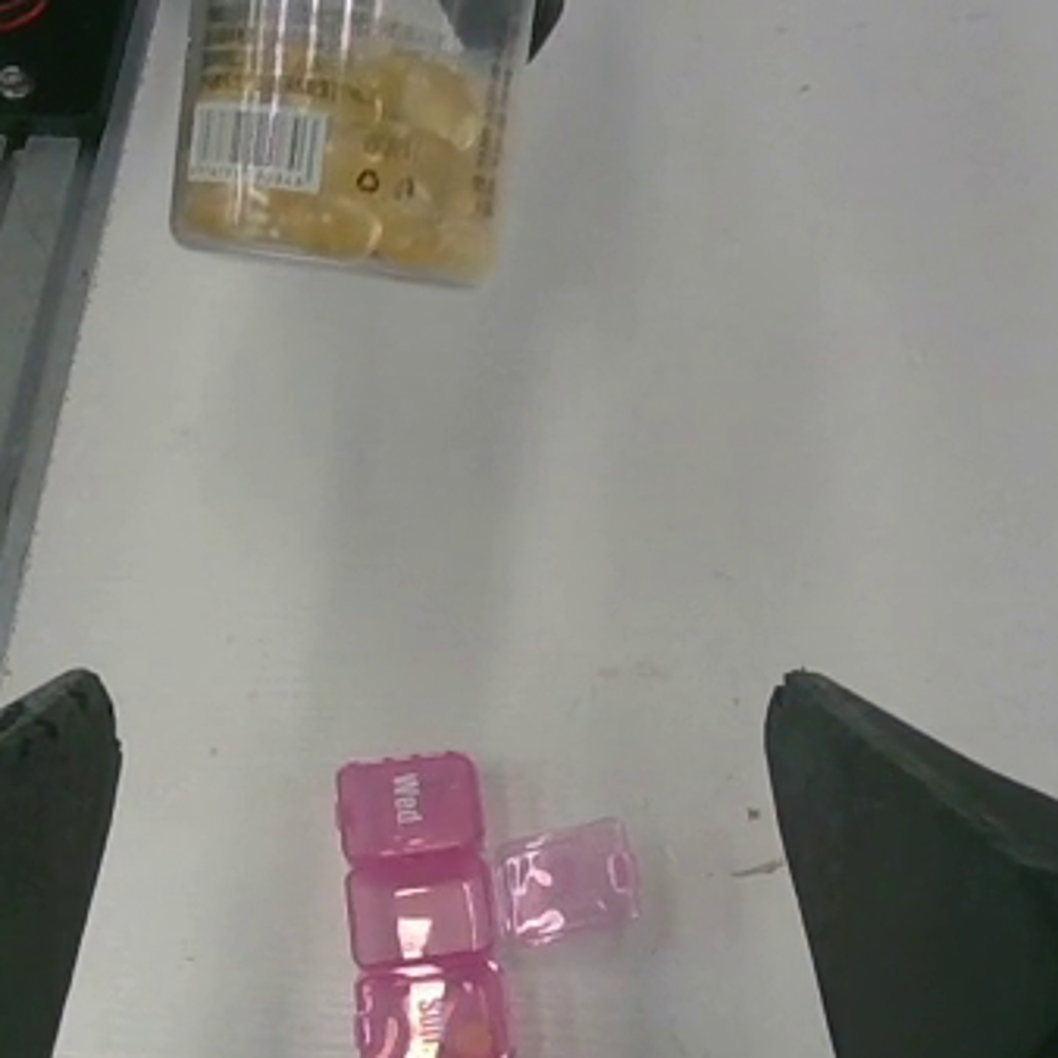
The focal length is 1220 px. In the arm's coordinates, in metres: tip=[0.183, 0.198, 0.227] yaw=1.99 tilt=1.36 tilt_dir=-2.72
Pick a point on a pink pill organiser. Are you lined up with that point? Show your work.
Pink pill organiser: at (433, 903)
Spot straight below the gripper: (447, 964)
Offset right in the image ≈ -0.004 m
Offset up in the image ≈ 0.016 m
Image right, in the arm's axes = (cos(yaw), sin(yaw)) = (cos(1.99), sin(1.99)) = (-0.407, 0.913)
Image up, in the arm's axes = (-sin(yaw), cos(yaw)) = (-0.913, -0.407)
Move = offset right × image right + offset up × image up = -0.004 × (-0.407, 0.913) + 0.016 × (-0.913, -0.407) = (-0.013, -0.010) m
New position = tip + move = (0.183, 0.198) + (-0.013, -0.010) = (0.170, 0.188) m
Distance to move = √((-0.013)² + (-0.010)²) = 0.016 m
Lined up (within 0.02 m)? 0.016 < 0.02, so yes
